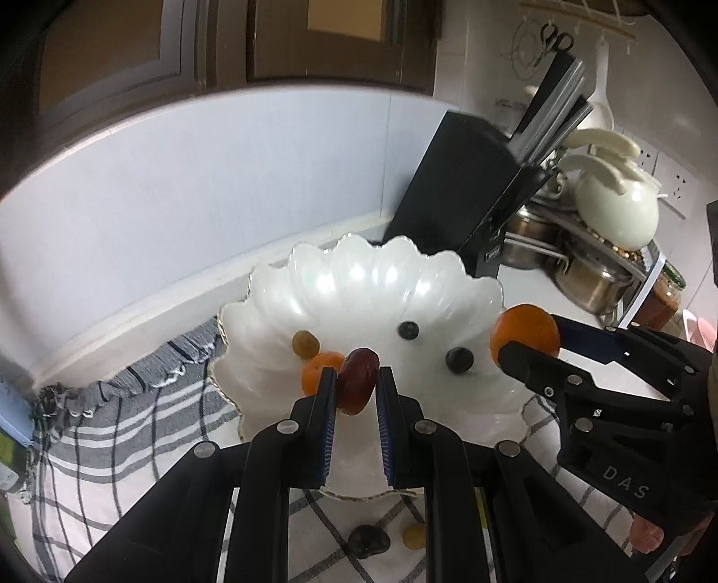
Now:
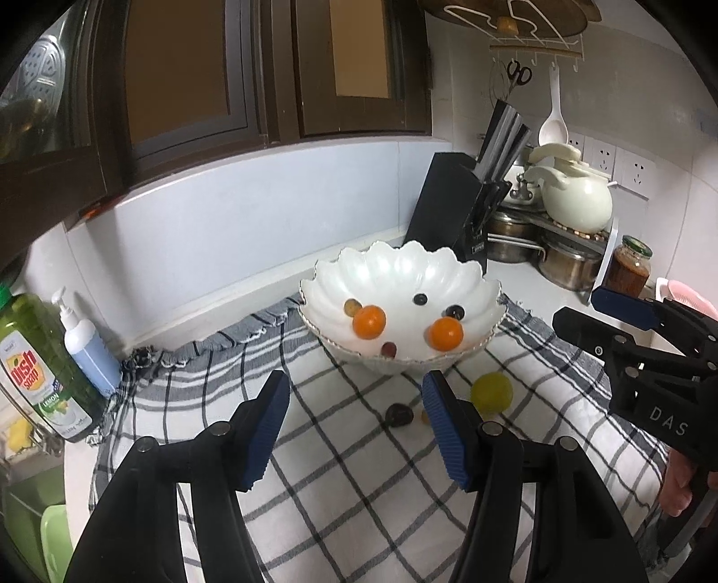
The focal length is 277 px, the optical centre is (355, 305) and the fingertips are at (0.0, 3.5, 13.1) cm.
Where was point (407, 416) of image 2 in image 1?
[381, 543]
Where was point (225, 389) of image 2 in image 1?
[135, 462]
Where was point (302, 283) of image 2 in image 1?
[224, 310]
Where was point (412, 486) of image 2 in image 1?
out of view
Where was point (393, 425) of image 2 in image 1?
[363, 556]
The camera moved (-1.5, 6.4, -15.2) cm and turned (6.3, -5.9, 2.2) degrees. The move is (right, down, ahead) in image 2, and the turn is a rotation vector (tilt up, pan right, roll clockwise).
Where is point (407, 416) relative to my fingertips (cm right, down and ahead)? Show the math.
Match in image 1: (381, 543)
Lens distortion: too large to triangulate
Depth ≈ 26.6 cm
Right of the camera ≈ 5.3 cm
Down from the camera ≈ 11.5 cm
Offset = (right, down, depth) − fingertips = (5.3, 11.5, 26.6) − (0.0, 3.5, 13.1) = (5.3, 8.0, 13.5) cm
Between the fingers? no
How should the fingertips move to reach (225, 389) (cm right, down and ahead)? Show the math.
Match in image 1: (135, 462)
Lens distortion: too large to triangulate
Depth ≈ 31.8 cm
Right of the camera ≈ -16.8 cm
Down from the camera ≈ 10.9 cm
Offset = (right, down, depth) − fingertips = (-16.8, 10.9, 31.8) − (0.0, 3.5, 13.1) = (-16.8, 7.4, 18.7) cm
Between the fingers? no
